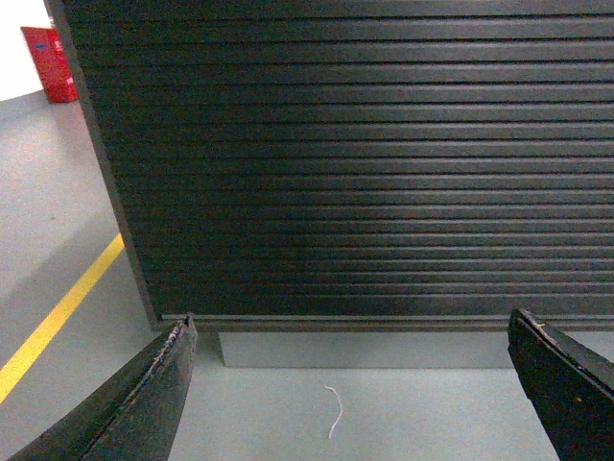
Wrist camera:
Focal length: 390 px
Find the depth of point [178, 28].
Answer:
17.0 inches
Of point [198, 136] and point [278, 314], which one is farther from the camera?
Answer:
point [278, 314]
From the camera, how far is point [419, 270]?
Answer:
23.6 inches
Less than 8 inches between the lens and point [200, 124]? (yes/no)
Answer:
no
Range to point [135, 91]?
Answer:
18.4 inches
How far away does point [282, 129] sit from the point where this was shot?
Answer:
19.0 inches
